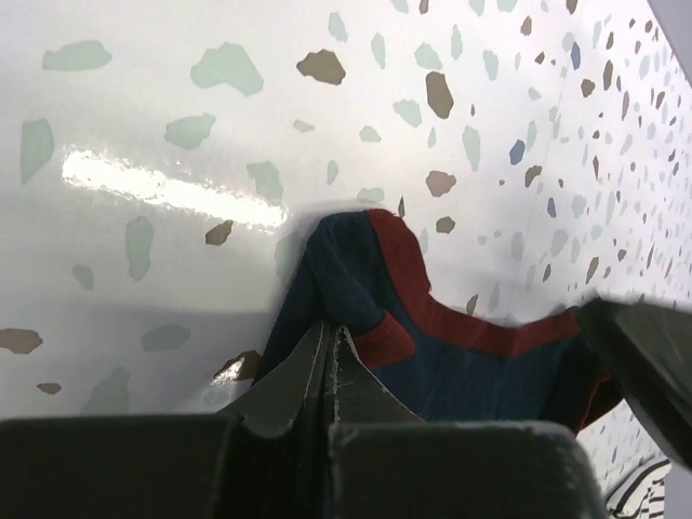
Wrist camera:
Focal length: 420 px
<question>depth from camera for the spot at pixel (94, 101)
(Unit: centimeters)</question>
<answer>10.5</answer>
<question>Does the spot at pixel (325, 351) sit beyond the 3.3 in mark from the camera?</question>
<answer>yes</answer>
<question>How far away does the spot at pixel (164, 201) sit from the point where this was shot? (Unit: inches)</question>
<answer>4.7</answer>
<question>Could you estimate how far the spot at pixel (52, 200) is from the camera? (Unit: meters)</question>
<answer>0.103</answer>
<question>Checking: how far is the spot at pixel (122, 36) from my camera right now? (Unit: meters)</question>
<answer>0.107</answer>
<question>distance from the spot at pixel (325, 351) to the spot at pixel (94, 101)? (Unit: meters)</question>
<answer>0.087</answer>
